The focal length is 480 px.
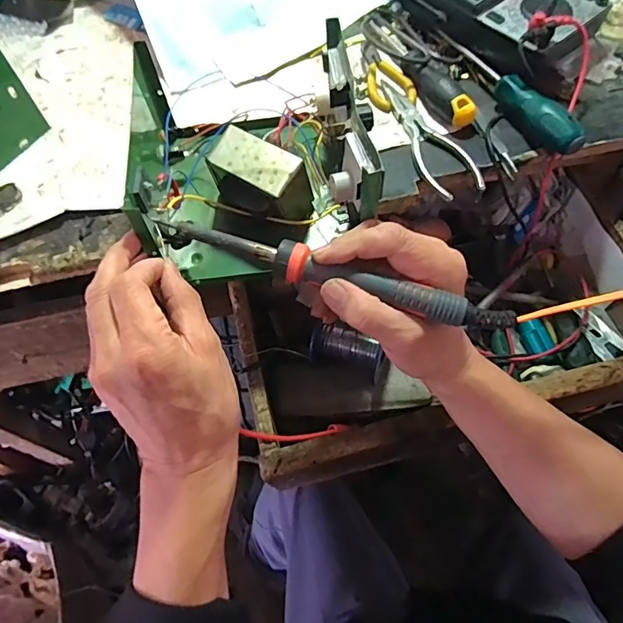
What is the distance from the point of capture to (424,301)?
0.298 metres

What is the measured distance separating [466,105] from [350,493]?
478mm

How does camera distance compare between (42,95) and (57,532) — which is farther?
(57,532)

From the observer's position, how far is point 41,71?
0.494m

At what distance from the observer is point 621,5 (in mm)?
506

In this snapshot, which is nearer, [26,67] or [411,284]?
[411,284]

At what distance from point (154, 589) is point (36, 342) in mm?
303

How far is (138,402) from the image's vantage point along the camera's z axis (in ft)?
0.866

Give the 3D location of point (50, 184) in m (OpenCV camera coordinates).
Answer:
(-0.236, -0.115, 0.422)

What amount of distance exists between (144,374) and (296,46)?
15.53 inches

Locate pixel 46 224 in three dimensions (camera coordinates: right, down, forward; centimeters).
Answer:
(-22.7, -7.4, 40.2)

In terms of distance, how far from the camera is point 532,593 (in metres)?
0.561

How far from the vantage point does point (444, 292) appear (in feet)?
0.979

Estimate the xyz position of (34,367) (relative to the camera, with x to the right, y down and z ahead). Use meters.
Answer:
(-0.295, 0.059, 0.507)

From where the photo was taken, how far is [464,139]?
435 millimetres

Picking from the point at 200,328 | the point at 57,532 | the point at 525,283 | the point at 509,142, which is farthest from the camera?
the point at 57,532

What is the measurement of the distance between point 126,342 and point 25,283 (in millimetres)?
200

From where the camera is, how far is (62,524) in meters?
1.000

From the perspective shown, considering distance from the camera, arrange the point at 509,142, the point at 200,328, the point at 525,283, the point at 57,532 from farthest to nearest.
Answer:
the point at 57,532, the point at 525,283, the point at 509,142, the point at 200,328

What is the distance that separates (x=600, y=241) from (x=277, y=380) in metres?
0.356

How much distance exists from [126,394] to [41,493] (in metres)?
0.929

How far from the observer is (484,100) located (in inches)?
18.22

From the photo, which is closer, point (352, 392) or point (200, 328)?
point (200, 328)
